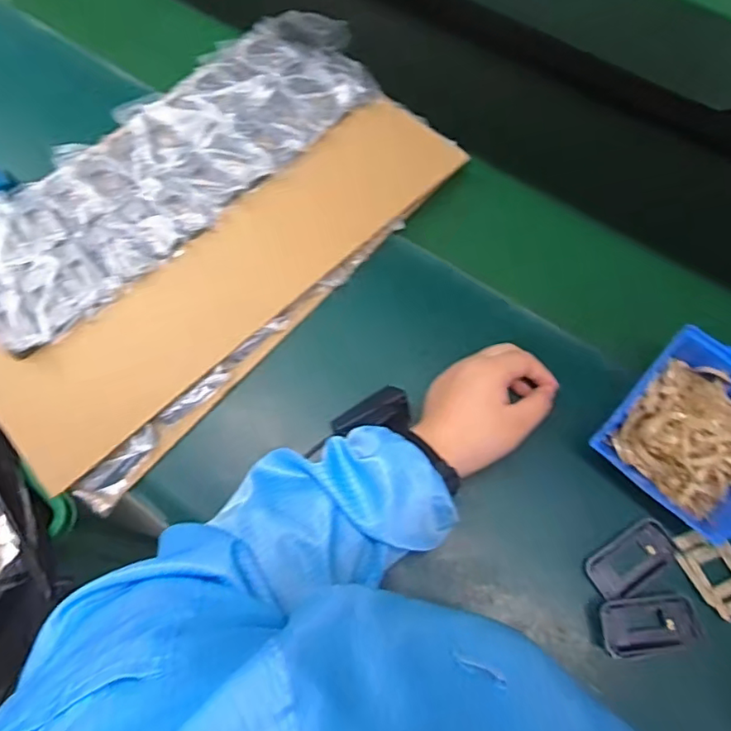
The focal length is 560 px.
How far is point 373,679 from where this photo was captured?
0.820ft

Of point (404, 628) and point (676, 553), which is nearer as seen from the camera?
point (404, 628)

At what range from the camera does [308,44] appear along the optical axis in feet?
2.125

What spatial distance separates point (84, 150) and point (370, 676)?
1.930 feet

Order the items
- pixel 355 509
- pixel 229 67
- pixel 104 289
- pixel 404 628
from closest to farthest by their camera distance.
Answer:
pixel 404 628 < pixel 355 509 < pixel 104 289 < pixel 229 67

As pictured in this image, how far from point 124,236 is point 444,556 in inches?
17.00

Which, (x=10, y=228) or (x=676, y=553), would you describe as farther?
(x=10, y=228)

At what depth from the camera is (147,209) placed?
56.8cm

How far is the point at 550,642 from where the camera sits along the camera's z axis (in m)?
0.442

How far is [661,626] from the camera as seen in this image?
0.433 meters

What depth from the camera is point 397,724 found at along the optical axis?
23.6 centimetres

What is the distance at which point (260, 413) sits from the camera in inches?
20.56

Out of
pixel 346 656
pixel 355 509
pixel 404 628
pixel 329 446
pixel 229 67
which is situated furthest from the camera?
pixel 229 67

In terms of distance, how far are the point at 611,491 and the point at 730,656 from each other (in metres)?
0.144

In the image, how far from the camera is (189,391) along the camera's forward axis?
1.688 ft

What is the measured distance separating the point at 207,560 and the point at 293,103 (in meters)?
0.482

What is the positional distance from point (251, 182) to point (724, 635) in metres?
0.577

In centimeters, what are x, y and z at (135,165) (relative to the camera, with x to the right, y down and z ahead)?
(-24.1, -20.9, 58.3)

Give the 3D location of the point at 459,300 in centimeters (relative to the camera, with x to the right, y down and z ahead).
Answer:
(8.9, -6.1, 52.7)

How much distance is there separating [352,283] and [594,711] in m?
0.391

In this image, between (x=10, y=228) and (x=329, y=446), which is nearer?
(x=329, y=446)

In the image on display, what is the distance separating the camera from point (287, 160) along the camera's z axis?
1.915ft

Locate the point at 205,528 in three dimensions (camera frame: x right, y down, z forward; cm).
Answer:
(-11.4, 11.7, 39.7)
